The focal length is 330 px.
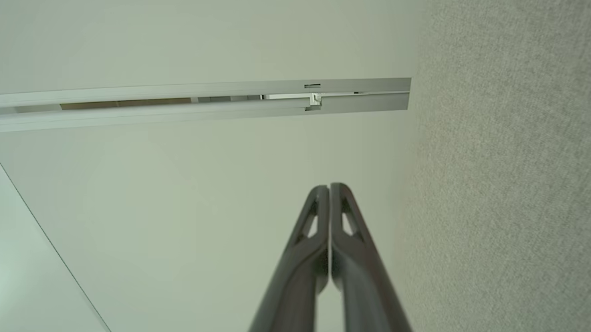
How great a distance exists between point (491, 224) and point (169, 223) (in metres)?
0.861

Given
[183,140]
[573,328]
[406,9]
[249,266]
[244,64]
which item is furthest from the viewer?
[249,266]

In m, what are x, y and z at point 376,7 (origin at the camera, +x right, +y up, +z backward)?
(0.157, 0.308, -0.631)

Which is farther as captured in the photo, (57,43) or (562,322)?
(57,43)

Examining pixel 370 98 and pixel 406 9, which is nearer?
pixel 406 9

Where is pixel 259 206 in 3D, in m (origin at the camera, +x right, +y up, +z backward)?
(-0.093, -0.107, -0.892)

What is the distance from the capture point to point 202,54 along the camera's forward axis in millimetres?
692

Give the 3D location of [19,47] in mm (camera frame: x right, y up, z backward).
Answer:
(-561, 242, -693)

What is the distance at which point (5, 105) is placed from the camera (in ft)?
2.482

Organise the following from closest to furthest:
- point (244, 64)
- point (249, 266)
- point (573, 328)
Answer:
point (573, 328)
point (244, 64)
point (249, 266)

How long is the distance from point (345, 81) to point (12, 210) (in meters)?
0.934

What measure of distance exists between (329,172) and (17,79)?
717 millimetres

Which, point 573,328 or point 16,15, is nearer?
point 573,328

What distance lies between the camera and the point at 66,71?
28.24 inches

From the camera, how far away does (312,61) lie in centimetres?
69.3

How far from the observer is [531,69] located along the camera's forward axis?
0.173 metres

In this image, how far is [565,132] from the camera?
152 millimetres

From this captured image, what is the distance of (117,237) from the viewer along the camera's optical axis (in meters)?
0.957

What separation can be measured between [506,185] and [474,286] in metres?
0.092

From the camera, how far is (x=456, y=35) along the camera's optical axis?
259mm

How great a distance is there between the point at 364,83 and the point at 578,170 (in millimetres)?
596

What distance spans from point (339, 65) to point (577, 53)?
0.576 m

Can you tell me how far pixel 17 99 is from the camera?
0.749m
